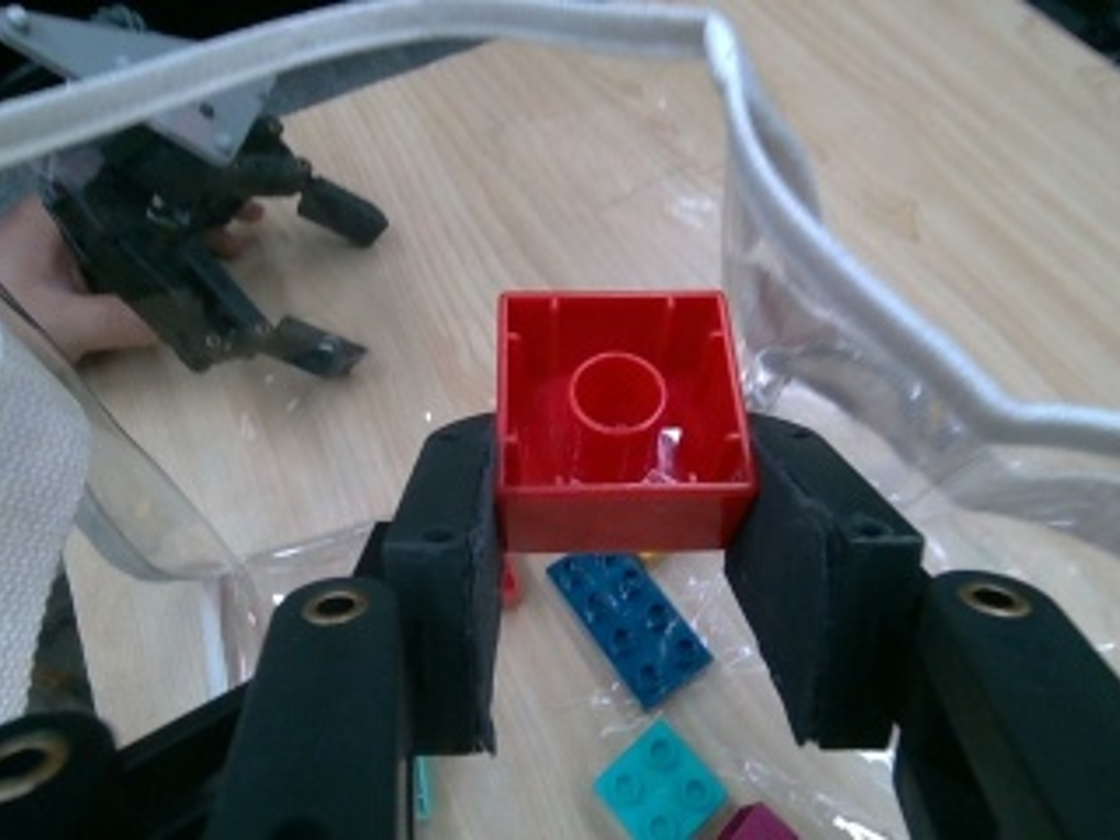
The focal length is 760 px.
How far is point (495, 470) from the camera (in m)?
0.093
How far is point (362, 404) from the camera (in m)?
0.344
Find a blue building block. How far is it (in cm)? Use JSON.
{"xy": [652, 649], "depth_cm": 27.4}
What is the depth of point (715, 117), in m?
0.428
